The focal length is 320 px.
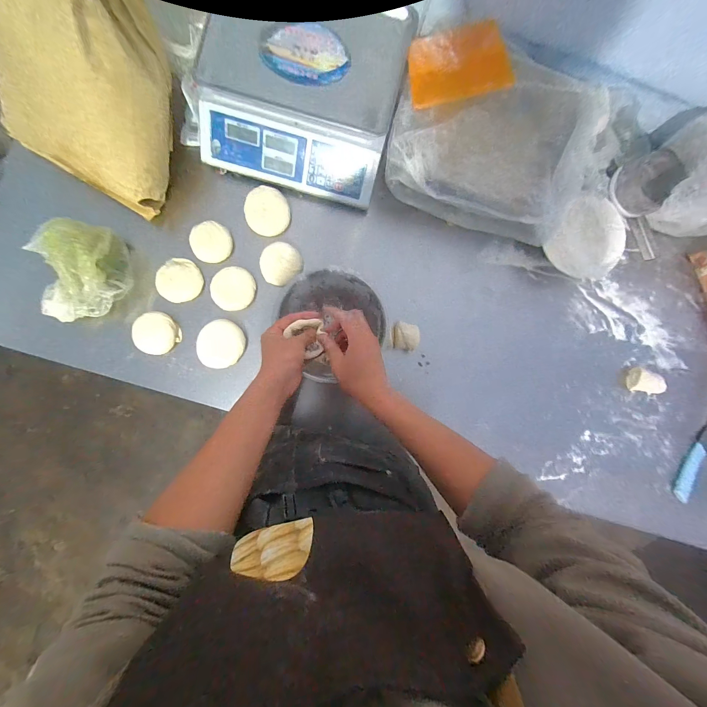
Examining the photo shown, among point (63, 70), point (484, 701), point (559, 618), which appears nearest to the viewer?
point (484, 701)

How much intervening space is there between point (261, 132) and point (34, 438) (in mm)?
1699

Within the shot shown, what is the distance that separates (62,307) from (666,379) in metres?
1.226

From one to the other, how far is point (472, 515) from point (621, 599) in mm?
148

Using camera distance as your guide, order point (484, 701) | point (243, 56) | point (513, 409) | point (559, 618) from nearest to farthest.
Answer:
point (484, 701) → point (559, 618) → point (243, 56) → point (513, 409)

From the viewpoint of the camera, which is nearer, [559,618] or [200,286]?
[559,618]

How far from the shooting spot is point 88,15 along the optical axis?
0.402 meters

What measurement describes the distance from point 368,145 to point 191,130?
1.170ft

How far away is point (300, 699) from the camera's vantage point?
0.570 ft

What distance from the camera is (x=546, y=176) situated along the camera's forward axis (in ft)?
1.893

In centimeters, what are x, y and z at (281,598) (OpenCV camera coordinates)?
(-5.2, 17.4, 22.7)

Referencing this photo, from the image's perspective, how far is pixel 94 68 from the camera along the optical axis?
43.4cm

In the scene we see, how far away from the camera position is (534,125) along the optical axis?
580 millimetres

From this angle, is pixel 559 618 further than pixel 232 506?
No

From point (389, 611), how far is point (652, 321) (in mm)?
850

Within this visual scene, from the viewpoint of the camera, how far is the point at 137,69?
1.477 feet

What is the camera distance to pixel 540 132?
0.581 meters

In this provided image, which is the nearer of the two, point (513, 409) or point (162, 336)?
point (162, 336)

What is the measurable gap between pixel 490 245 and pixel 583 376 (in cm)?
35.0

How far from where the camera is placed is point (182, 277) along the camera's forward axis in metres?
0.610

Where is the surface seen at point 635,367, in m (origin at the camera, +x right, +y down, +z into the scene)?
(0.605, 0.028, 0.695)

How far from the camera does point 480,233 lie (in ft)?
2.171

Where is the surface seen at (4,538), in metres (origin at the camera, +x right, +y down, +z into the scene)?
(-1.536, 0.812, 1.381)
